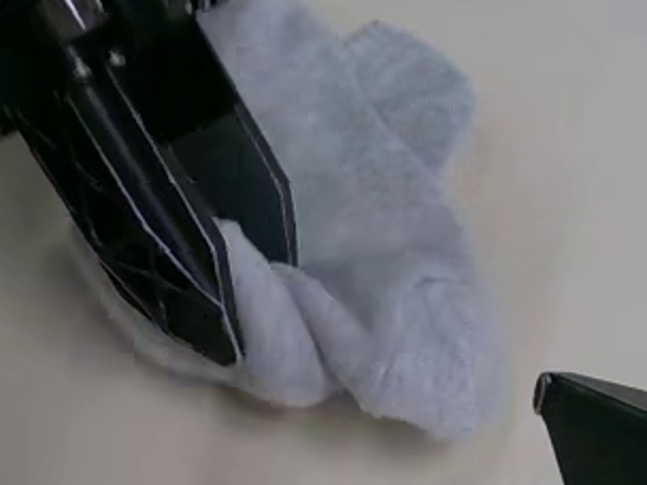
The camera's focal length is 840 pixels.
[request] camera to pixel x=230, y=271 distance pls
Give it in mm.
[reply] Roughly 173 millimetres.
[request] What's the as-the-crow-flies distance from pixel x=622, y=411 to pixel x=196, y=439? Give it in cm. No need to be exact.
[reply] Estimated: 11 centimetres.
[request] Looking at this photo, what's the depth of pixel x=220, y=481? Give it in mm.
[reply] Maybe 179 millimetres.
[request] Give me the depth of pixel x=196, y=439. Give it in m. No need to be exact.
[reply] Estimated at 0.18 metres.
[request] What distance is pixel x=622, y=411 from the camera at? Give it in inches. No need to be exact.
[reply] I'd estimate 4 inches.
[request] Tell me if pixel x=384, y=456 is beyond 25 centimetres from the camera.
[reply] no
